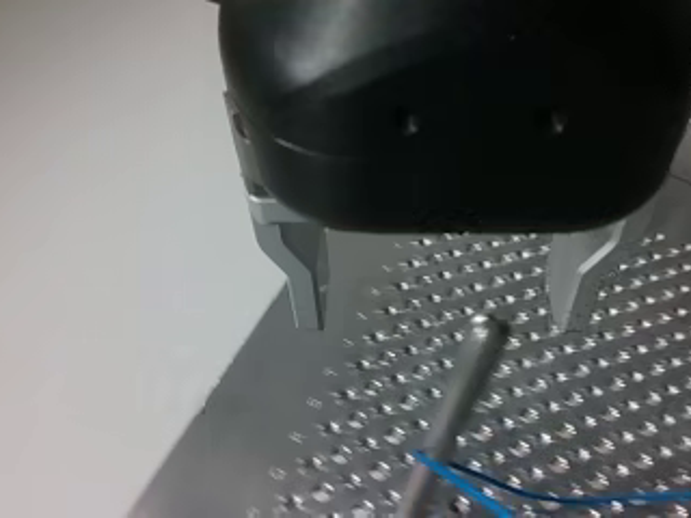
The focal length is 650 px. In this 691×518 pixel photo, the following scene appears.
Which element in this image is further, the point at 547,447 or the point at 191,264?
the point at 191,264

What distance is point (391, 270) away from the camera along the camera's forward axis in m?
0.390

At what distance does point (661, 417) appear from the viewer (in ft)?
1.119

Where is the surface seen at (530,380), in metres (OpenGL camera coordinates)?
(0.100, -0.066, -0.348)

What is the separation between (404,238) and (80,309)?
187mm

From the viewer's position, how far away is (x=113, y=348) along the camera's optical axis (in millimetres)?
346

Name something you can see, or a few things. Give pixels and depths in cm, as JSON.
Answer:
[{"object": "thin post", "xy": [463, 378], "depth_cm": 18.9}]

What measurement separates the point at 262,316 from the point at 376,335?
63 mm

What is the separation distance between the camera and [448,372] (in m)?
0.346

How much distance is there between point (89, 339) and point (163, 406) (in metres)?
0.057

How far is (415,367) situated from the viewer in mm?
347

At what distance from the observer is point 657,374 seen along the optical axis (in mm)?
356

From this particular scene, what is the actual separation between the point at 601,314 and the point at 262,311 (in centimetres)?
19.9

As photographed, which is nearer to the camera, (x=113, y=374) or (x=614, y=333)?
(x=113, y=374)

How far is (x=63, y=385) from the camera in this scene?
330mm

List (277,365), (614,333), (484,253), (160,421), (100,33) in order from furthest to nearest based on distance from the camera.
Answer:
(100,33) → (484,253) → (614,333) → (277,365) → (160,421)

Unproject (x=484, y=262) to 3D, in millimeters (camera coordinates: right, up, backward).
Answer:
(86, -2, -401)

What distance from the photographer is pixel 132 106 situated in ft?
1.599
